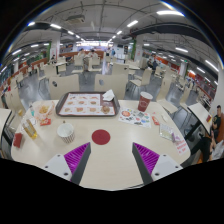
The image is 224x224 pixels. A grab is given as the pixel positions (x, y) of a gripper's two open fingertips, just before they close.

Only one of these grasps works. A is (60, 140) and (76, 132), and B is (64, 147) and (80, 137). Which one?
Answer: A

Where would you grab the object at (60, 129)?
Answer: [[58, 137], [74, 130]]

